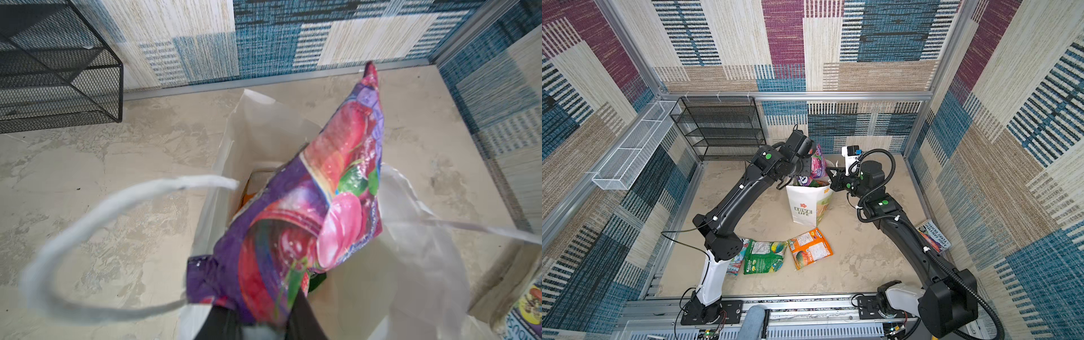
At what distance from the camera does the purple snack packet located at (292, 224) appear (m)? Round it. Reply in plain English.
About 0.06 m from the camera.
please estimate depth for the surface at (170, 134)
Report lengths in m. Round it. Reply in plain English.
Its depth is about 0.43 m.
What's the distance from my viewpoint to the surface at (346, 74) (m)? Round it. Reply in plain English.
The surface at (346, 74) sits about 0.50 m away.
The surface at (429, 321) is how far from the camera (m)? Round it. Reply in plain English.
0.14 m from the camera.
Depth estimate for the surface at (370, 80), please. Report lengths in m. Round it. Reply in plain English.
About 0.09 m from the camera.
what is distance of the surface at (427, 21) to the camera
Report lengths in m. Round it. Reply in plain English.
Looks like 0.44 m.
Would you say the surface at (187, 230) lies more than 0.58 m from where the camera is?
no
